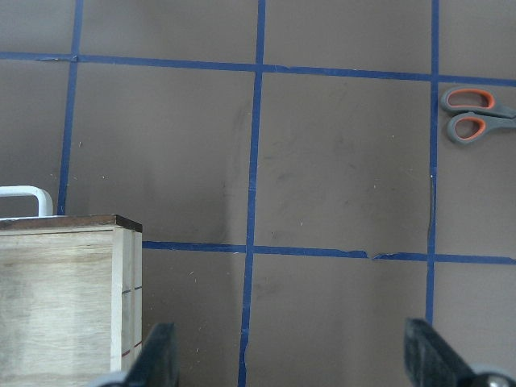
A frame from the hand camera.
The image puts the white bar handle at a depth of 0.35 m.
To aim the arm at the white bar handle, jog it 0.21 m left and 0.03 m up.
